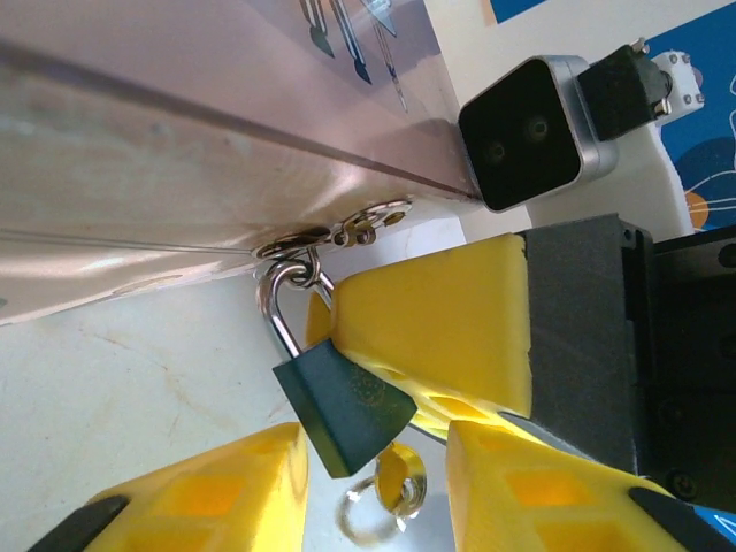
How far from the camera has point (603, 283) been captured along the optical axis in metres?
0.089

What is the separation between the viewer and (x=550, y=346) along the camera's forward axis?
8.3 cm

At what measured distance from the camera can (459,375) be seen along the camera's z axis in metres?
0.081

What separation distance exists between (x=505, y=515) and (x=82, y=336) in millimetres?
101

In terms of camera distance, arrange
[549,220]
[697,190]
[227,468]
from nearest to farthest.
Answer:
[227,468] → [549,220] → [697,190]

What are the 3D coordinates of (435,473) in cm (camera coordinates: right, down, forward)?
(4.1, 12.3, 28.0)

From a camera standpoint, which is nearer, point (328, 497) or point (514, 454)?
point (514, 454)

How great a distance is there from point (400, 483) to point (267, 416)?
76mm

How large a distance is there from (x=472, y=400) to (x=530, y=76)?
111 mm

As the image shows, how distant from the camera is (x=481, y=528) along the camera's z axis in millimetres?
67

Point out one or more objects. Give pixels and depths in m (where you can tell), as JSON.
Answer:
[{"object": "gold key", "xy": [405, 481], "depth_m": 0.095}, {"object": "hasp ring", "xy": [293, 244]}, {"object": "padlock", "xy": [343, 403], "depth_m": 0.090}]

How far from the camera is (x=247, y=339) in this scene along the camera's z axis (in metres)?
0.160

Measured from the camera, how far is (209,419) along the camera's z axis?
0.442 feet

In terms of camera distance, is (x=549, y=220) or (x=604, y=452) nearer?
(x=604, y=452)

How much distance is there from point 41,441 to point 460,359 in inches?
3.45

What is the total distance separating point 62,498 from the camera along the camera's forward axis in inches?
3.69

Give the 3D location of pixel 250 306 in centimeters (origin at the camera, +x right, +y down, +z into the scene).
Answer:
(-4.3, 1.1, 16.6)

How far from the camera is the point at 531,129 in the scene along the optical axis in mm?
147
